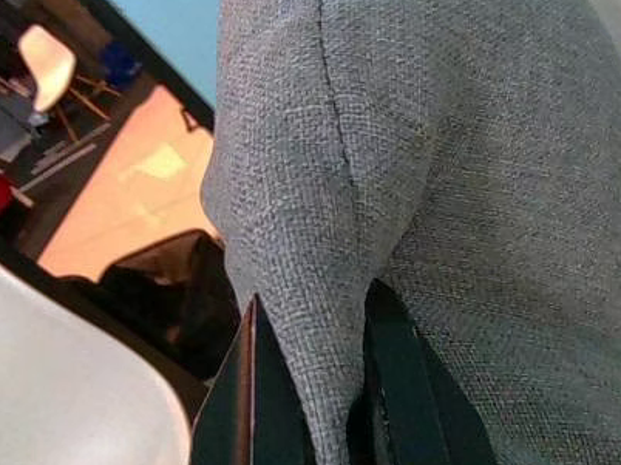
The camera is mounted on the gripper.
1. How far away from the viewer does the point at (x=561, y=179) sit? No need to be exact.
About 13 cm.
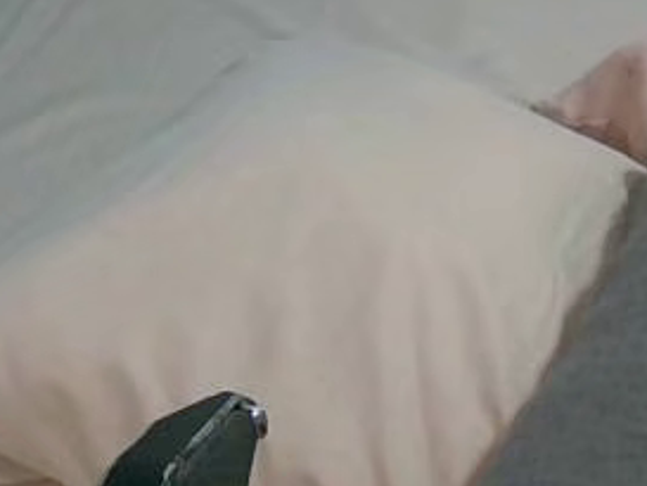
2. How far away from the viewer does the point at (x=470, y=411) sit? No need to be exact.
About 40 cm.
